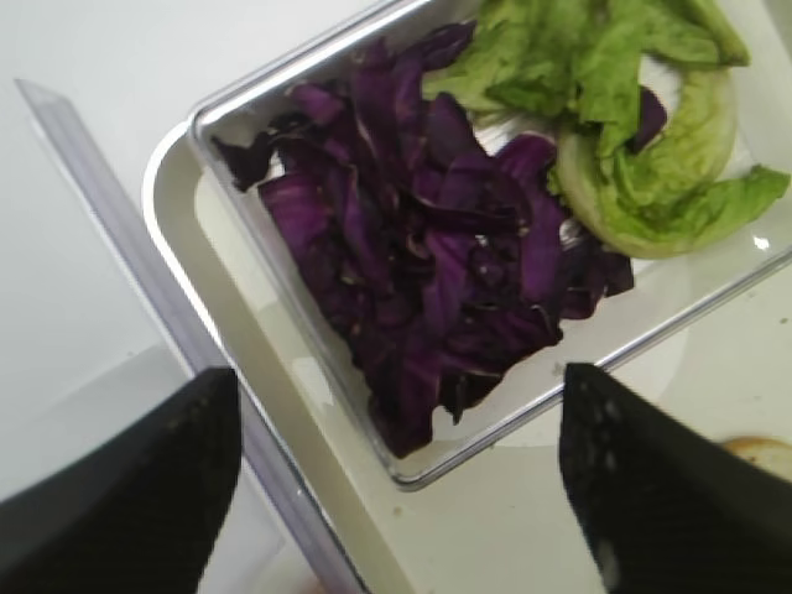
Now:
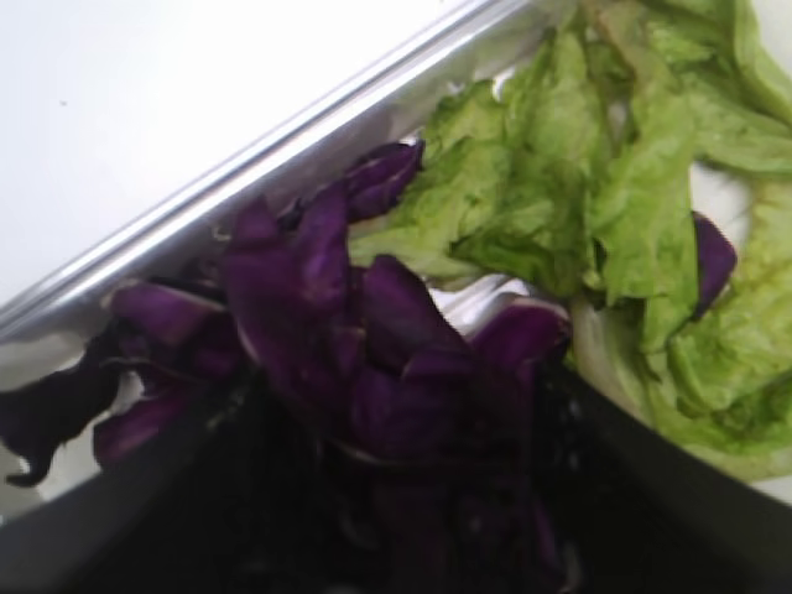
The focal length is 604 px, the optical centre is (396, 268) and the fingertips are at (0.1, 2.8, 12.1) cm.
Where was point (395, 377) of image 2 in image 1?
[443, 173]
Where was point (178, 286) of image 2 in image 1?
[327, 90]
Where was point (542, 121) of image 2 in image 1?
[552, 8]
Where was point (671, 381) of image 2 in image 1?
[614, 186]
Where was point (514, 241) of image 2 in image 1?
[527, 83]
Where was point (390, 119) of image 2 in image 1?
[455, 5]
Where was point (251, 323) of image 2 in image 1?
[366, 118]
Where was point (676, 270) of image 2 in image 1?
[624, 111]
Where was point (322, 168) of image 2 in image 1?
[411, 32]
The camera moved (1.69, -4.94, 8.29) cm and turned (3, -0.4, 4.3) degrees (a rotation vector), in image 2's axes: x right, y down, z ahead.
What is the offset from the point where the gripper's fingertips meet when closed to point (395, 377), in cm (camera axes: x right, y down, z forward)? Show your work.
Match in image 1: (443, 173)
Lens distortion: small
Corrected for the turn = (443, 173) rotated by (-3, 0.4, -4.3) degrees = (441, 202)
Disparity in y = 202 − 377 = -175 px
Pixels from centre = 202 − 268 = -66 px
Depth = (focal length × move down − pixels from centre × move ahead) / disparity = (604 × (-4.94) − (-66) × 8.29) / (-175) = (-2983.76 − (-547.14)) / (-175) = -2436.62 / (-175) = 13.9 cm
Right of the camera = (x − centre x) × depth / focal length = (395 − 396) × 13.9 / 604 = 0.0 cm
Down from the camera = (y − centre y) × depth / focal length = (377 − 268) × 13.9 / 604 = 2.5 cm
Offset = (right, down, depth) − fingertips = (0.0, 2.5, 13.9) − (0.1, 2.8, 12.1) = (-0.1, -0.3, 1.8) cm
If I closed now, would that point be between the fingertips? no
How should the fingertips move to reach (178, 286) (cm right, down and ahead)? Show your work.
Match in image 1: (327, 90)
Lens distortion: small
Corrected for the turn = (327, 90) rotated by (-3, 0.4, -4.3) degrees = (320, 129)
Disparity in y = 129 − 286 = -157 px
Pixels from centre = 129 − 268 = -139 px
Depth = (focal length × move down − pixels from centre × move ahead) / disparity = (604 × (-4.94) − (-139) × 8.29) / (-157) = (-2983.76 − (-1152.31)) / (-157) = -1831.45 / (-157) = 11.7 cm
Right of the camera = (x − centre x) × depth / focal length = (178 − 396) × 11.7 / 604 = -4.2 cm
Down from the camera = (y − centre y) × depth / focal length = (286 − 268) × 11.7 / 604 = 0.3 cm
Offset = (right, down, depth) − fingertips = (-4.2, 0.3, 11.7) − (0.1, 2.8, 12.1) = (-4.3, -2.5, -0.4) cm
If I closed now, would that point be between the fingertips? no
